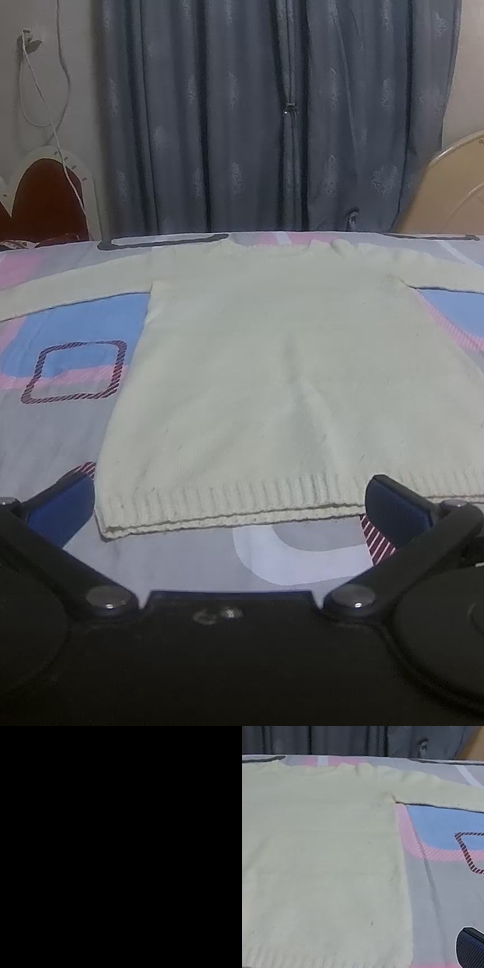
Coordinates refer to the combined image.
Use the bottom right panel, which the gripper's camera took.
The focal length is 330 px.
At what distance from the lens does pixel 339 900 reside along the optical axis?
0.323m

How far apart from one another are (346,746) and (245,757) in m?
0.863

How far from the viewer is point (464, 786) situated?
59.2cm

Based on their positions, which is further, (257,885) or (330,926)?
(257,885)

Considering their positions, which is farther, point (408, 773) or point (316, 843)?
point (408, 773)

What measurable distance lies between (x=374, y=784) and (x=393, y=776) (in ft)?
0.189

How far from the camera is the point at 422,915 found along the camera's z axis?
0.306m

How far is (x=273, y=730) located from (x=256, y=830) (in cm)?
116.5

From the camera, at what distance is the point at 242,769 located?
0.642 m

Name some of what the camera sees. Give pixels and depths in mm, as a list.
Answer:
- cream knitted sweater (278, 863): 374 mm

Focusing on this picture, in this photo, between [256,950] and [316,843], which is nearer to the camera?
[256,950]

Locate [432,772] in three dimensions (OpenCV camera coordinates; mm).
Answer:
(146, -155, 661)

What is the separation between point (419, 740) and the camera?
1.450 m

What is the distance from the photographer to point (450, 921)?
299 millimetres

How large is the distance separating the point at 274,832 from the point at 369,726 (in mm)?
1200

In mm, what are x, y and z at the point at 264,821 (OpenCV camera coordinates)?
(-144, -38, 460)

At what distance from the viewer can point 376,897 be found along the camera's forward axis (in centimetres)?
32.8

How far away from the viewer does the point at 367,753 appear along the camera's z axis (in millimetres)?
1542
